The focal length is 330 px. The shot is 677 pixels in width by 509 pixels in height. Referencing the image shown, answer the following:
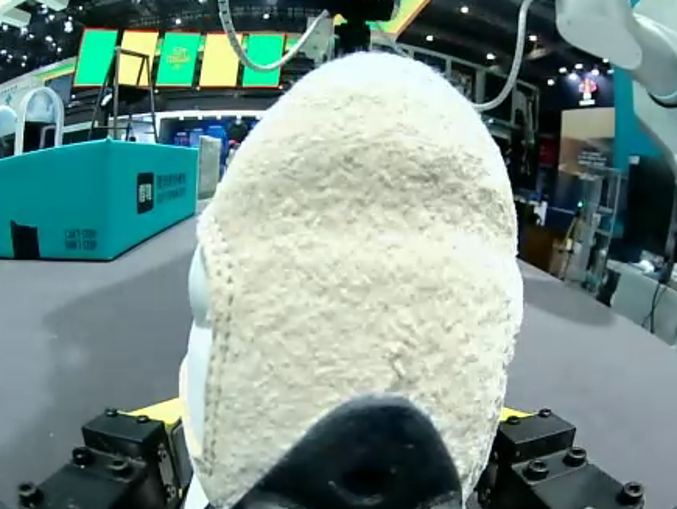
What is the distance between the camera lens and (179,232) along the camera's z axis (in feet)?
1.585

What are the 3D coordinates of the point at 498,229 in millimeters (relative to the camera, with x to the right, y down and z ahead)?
(33, -6, 62)

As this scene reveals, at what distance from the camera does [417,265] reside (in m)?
0.056

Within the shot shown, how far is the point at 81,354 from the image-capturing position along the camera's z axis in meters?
0.149

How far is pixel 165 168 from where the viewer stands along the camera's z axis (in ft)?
1.522

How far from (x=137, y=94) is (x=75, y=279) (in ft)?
9.756

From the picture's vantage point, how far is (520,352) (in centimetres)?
20.7

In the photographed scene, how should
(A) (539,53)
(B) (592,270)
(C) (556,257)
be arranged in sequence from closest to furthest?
(B) (592,270) → (C) (556,257) → (A) (539,53)

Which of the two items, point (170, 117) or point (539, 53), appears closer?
point (539, 53)

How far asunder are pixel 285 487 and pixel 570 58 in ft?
20.473

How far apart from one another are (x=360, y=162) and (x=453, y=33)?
636.6 cm

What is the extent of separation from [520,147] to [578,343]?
8.715 ft

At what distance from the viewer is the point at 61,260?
0.301 m

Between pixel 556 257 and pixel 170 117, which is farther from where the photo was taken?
pixel 170 117

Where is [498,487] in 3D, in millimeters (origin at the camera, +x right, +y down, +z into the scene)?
(38, 54, 57)

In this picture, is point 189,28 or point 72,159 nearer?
point 72,159

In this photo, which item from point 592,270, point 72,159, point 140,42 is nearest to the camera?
point 72,159

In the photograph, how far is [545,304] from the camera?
0.316 meters

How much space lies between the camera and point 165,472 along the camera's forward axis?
60 mm

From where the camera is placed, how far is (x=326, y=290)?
5.4cm

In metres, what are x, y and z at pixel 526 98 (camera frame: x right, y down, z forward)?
(1.559, -1.342, 2.216)

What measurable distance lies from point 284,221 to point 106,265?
0.350 metres

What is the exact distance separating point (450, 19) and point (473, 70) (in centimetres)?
342.8
